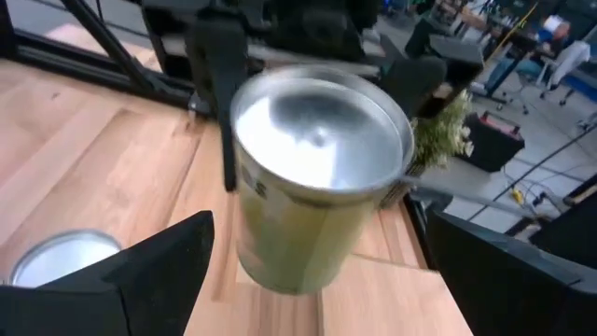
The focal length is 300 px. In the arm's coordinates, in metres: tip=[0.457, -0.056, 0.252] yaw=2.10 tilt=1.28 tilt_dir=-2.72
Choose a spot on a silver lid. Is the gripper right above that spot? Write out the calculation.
Silver lid: pixel (322, 126)
Going straight down, the gripper lands at: (326, 221)
Gap right in the image ≈ -0.008 m
Gap up in the image ≈ 0.031 m
Image right, in the arm's axes = (cos(yaw), sin(yaw)) = (cos(2.10), sin(2.10)) = (-0.505, 0.863)
Image up, in the arm's axes = (-sin(yaw), cos(yaw)) = (-0.863, -0.505)
Move = gap right · image right + gap up · image up = -0.008 · (-0.505, 0.863) + 0.031 · (-0.863, -0.505) = (-0.023, -0.023) m
Goal = tip + move = (0.457, -0.056) + (-0.023, -0.023) = (0.434, -0.079) m
Distance to move = √((-0.023)² + (-0.023)²) = 0.033 m
Lined up (within 0.02 m)? 0.033 ≥ 0.02, so no
